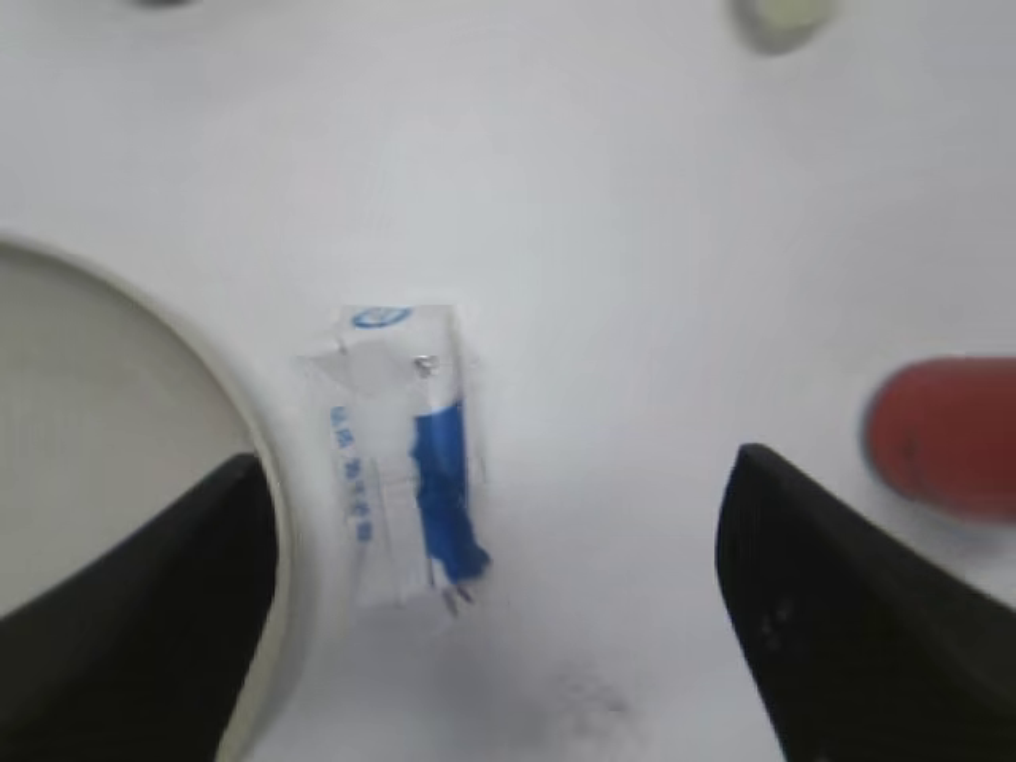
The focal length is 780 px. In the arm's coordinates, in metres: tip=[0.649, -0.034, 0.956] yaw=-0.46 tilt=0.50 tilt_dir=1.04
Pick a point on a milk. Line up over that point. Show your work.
Milk: pixel (402, 459)
Where the gripper would land: (478, 451)
Gap right in the picture ≈ -0.029 m
Gap up in the picture ≈ -0.003 m
Picture right, in the arm's axes = (cos(yaw), sin(yaw)) = (cos(-0.46), sin(-0.46)) = (0.896, -0.444)
Picture up, in the arm's axes = (-sin(yaw), cos(yaw)) = (0.444, 0.896)
Move = gap right × picture right + gap up × picture up = -0.029 × (0.896, -0.444) + (-0.003) × (0.444, 0.896) = (-0.027, 0.010) m
New position = tip + move = (0.649, -0.034) + (-0.027, 0.010) = (0.622, -0.024) m
Length of the move = √((-0.027)² + 0.010²) = 0.029 m
Lined up to begin with (within 0.02 m)? 0.029 ≥ 0.02, so no
